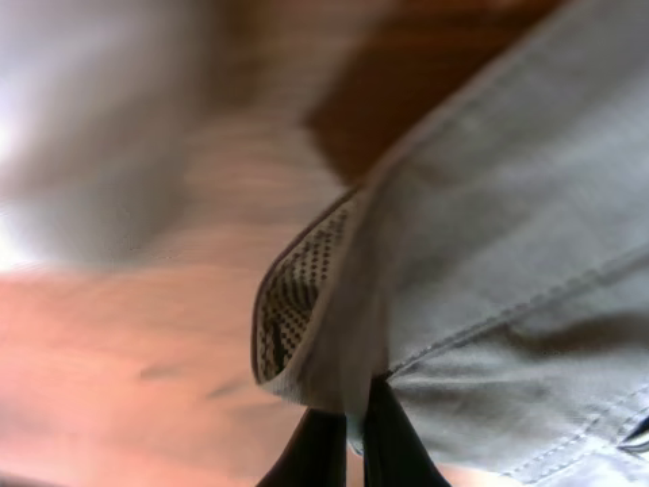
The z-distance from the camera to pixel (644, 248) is 0.092m.
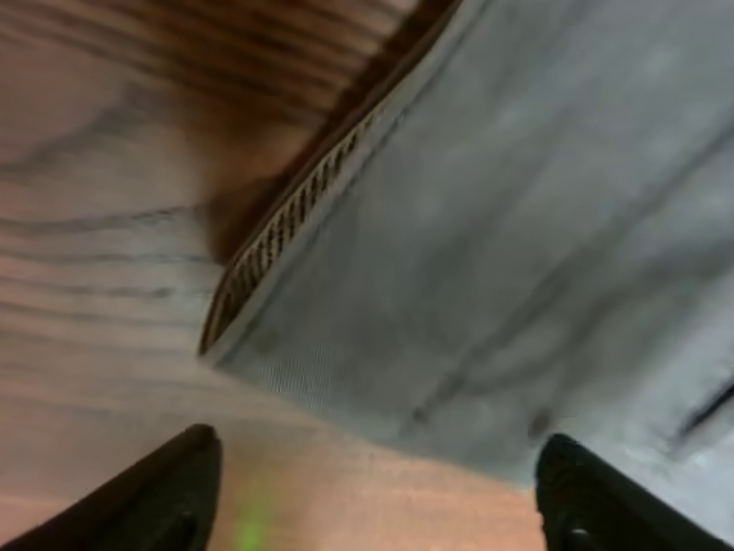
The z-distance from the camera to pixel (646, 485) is 0.149m.
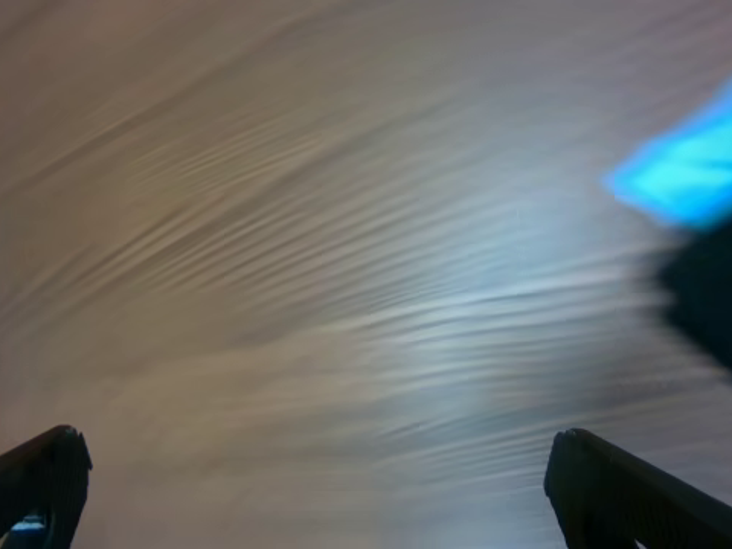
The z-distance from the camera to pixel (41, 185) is 0.433m.
